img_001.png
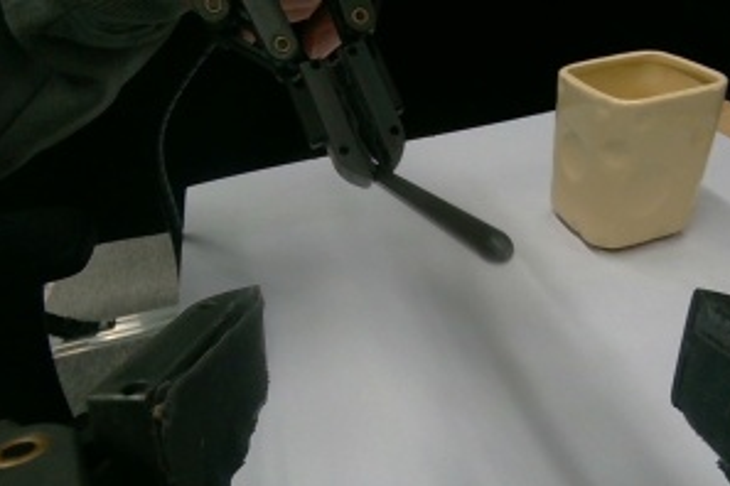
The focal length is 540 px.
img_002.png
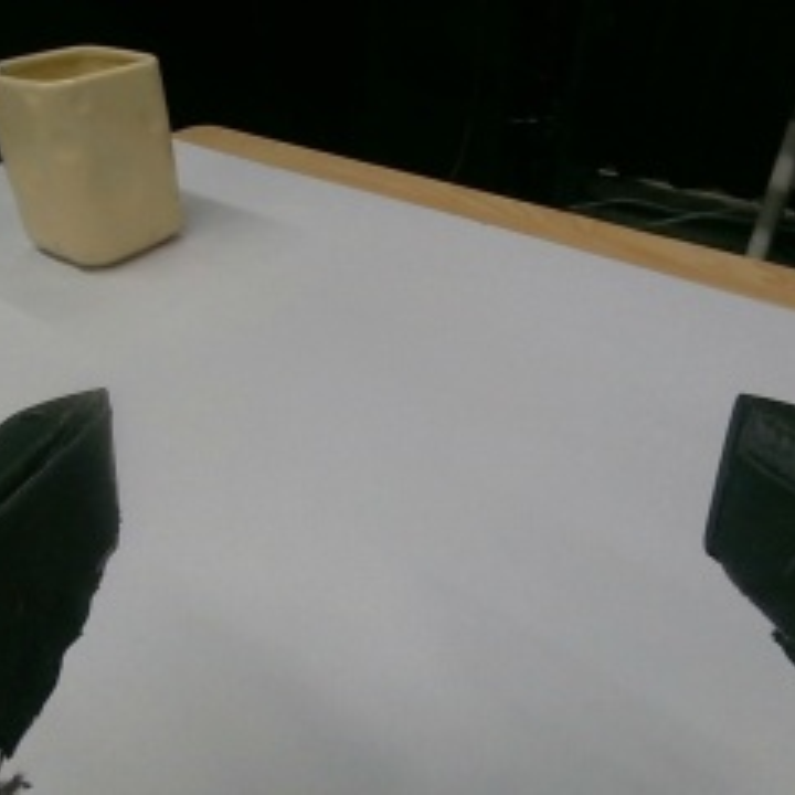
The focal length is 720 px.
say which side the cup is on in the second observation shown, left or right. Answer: left
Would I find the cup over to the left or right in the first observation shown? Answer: right
